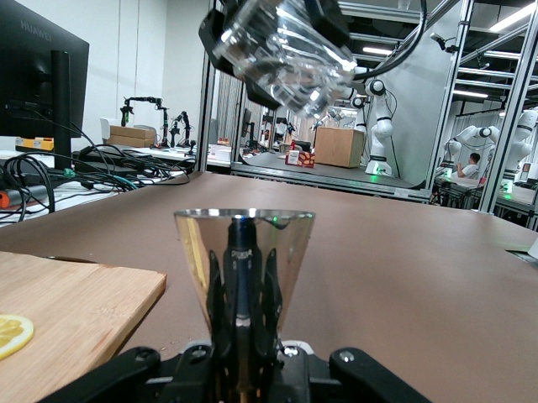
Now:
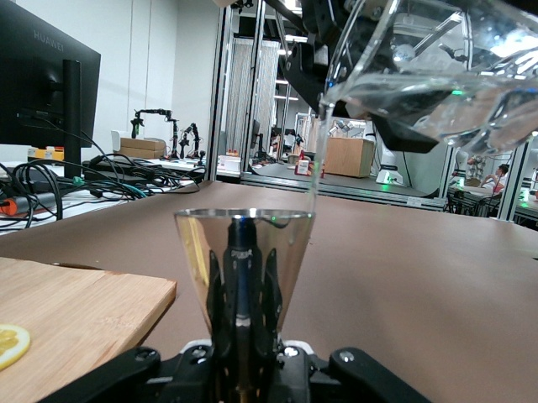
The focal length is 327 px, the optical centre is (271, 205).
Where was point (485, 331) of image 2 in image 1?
[449, 318]
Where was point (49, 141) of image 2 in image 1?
[38, 132]
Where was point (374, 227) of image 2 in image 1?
[358, 220]
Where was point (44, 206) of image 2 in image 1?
[36, 198]
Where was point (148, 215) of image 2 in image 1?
[139, 207]
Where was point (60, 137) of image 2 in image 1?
[50, 128]
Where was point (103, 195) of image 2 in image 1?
[94, 186]
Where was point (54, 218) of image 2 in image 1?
[46, 211]
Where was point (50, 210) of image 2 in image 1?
[42, 202]
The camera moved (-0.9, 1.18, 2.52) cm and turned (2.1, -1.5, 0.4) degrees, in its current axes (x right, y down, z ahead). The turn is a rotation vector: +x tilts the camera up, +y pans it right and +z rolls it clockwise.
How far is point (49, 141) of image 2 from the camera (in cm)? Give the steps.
Match in image 1: (38, 132)
Lens distortion: small
Without the rotation = (38, 132) rotated by (-2.1, 1.5, -0.4) degrees = (52, 147)
Shift in y = 147 - 141 = 6 px, too small to triangulate
Depth ≈ 87.5 cm
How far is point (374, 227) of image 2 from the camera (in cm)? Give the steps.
Match in image 1: (358, 220)
Lens distortion: small
Without the rotation = (358, 220) rotated by (-2.1, 1.5, -0.4) degrees = (368, 232)
Shift in x = 368 - 374 = -6 px, too small to triangulate
Depth ≈ 82.2 cm
